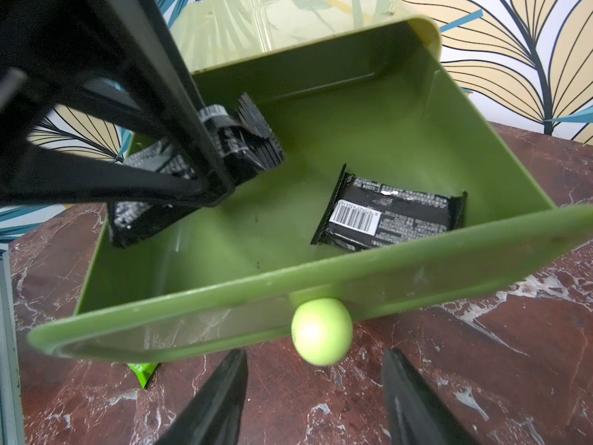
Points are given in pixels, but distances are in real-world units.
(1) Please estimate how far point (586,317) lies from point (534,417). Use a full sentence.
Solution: A string stretched from point (586,317) to point (534,417) would measure 10.7 cm.
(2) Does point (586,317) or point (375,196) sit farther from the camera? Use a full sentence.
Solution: In this photo, of point (586,317) and point (375,196), the more distant one is point (586,317).
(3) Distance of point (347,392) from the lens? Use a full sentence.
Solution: The depth at point (347,392) is 22.4 cm.
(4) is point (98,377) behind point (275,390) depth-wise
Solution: yes
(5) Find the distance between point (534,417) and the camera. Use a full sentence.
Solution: In this image, the depth of point (534,417) is roughly 18.4 cm.
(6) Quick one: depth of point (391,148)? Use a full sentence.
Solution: Point (391,148) has a depth from the camera of 17.4 cm.
